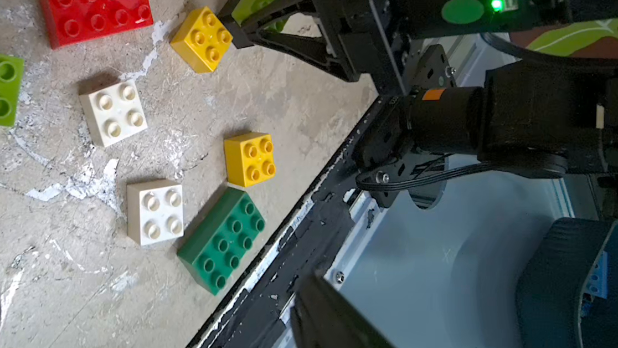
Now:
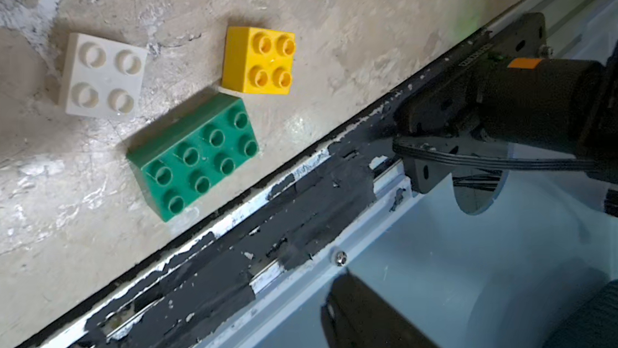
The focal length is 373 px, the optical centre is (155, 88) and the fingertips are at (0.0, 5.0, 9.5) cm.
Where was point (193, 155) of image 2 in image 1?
[224, 243]
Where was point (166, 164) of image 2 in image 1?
[208, 256]
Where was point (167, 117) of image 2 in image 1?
[198, 217]
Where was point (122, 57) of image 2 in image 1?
[169, 196]
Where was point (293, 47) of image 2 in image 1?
[271, 144]
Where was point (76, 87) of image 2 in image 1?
[145, 226]
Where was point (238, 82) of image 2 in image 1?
[240, 180]
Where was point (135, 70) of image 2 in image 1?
[178, 201]
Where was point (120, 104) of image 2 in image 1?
[173, 226]
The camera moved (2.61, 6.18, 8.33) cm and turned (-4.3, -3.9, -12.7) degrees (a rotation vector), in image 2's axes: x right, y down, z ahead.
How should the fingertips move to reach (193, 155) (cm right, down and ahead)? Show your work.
Match in image 1: (224, 243)
Lens distortion: small, but non-square pixels can throw off triangulation
Depth ≈ 18.5 cm
Right of the camera ≈ 1.9 cm
Down from the camera ≈ 3.1 cm
From the fingertips = (right, down, depth) - fingertips = (1.9, 3.1, 18.5) - (0.0, 5.0, 9.5) = (1.9, -1.9, 9.0) cm
Would the fingertips close on that exact spot? no
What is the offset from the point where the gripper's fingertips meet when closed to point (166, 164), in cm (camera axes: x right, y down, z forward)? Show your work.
Match in image 1: (208, 256)
Lens distortion: small, but non-square pixels can throw off triangulation
Depth ≈ 17.8 cm
Right of the camera ≈ 0.6 cm
Down from the camera ≈ 3.4 cm
From the fingertips = (right, down, depth) - fingertips = (0.6, 3.4, 17.8) - (0.0, 5.0, 9.5) = (0.6, -1.6, 8.3) cm
Would the fingertips close on that exact spot? no
